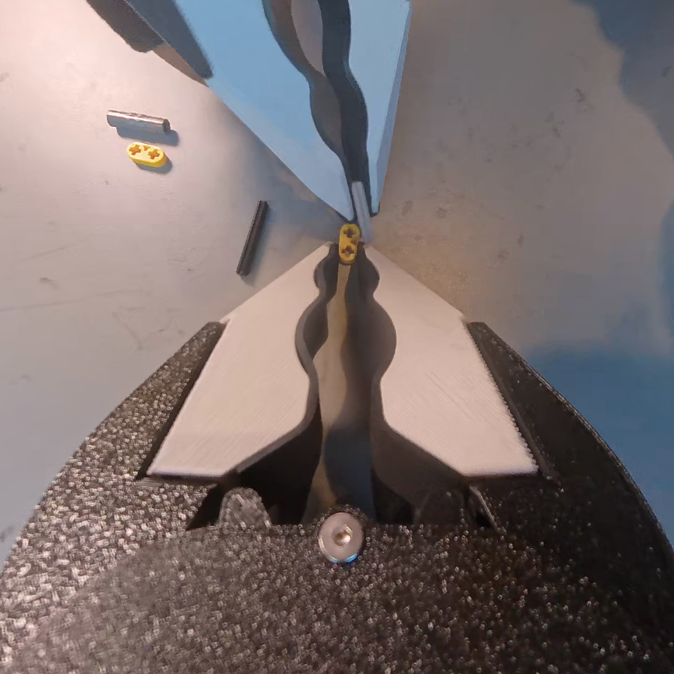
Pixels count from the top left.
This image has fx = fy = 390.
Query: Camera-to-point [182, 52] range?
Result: 88 mm
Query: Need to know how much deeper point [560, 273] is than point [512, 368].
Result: 64 mm
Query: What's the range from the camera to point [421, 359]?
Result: 87 mm
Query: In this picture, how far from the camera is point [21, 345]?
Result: 150 mm
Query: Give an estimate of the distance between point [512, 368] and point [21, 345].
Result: 168 mm
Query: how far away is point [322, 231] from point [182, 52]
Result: 77 mm
